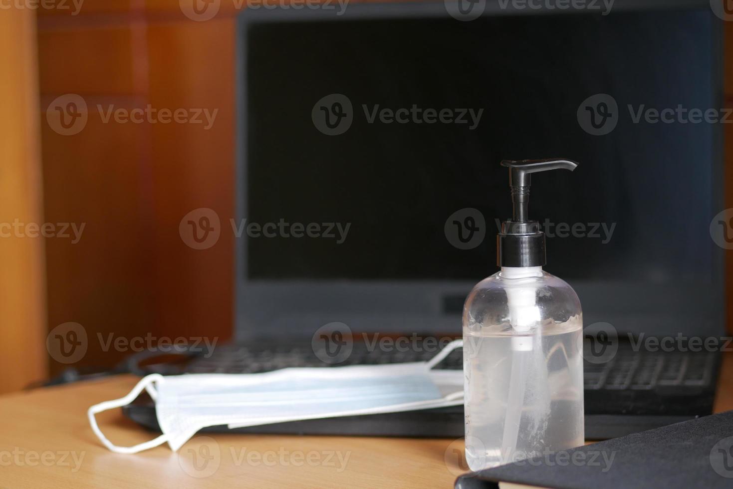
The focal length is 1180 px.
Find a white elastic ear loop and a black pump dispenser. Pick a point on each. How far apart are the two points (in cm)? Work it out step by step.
White elastic ear loop: at (120, 404), depth ≈ 73.8 cm
Black pump dispenser: at (520, 227), depth ≈ 61.5 cm
Difference in the image plane ≈ 25.9 cm
Depth difference = 73.8 - 61.5 = 12.3 cm
Distance = sqrt(difference in the image plane^2 + depth difference^2) = sqrt(25.9^2 + 12.3^2) = 28.7 cm
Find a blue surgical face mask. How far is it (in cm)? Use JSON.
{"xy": [288, 396], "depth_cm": 73.8}
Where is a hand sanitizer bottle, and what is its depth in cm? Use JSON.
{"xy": [523, 345], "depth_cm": 61.1}
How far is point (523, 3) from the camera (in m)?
0.90
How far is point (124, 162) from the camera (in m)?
1.18
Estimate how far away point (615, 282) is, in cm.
88.6
